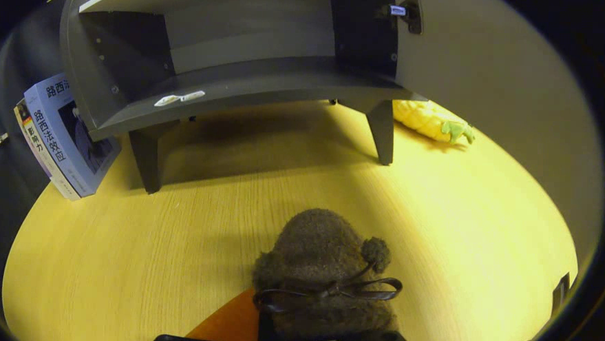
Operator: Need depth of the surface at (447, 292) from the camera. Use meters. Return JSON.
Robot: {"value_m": 0.139}
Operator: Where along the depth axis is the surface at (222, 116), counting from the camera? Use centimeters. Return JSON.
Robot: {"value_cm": 42.9}
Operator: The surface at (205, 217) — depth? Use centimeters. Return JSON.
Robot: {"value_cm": 21.8}
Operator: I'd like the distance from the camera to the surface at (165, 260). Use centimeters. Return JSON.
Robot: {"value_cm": 17.1}
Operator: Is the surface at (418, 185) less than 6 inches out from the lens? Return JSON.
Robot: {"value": false}
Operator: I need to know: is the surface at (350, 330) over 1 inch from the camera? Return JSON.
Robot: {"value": true}
